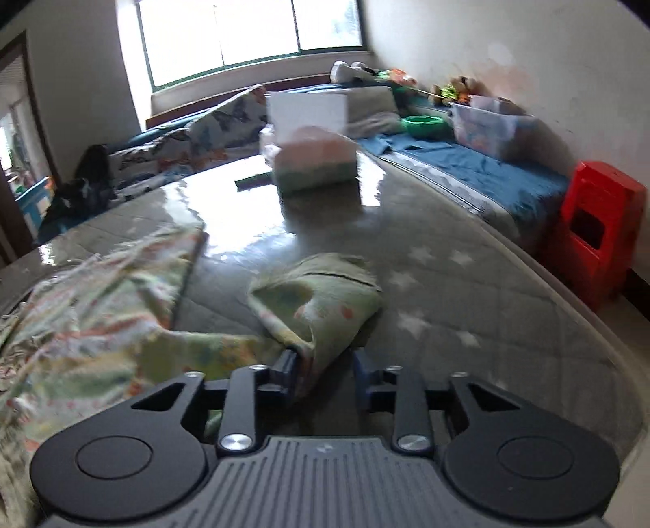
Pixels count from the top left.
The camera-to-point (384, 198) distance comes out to 35.3 cm.
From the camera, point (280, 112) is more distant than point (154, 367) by 19.0 cm.
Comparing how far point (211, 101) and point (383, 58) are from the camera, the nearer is point (211, 101).
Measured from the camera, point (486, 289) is 21.5 cm away.
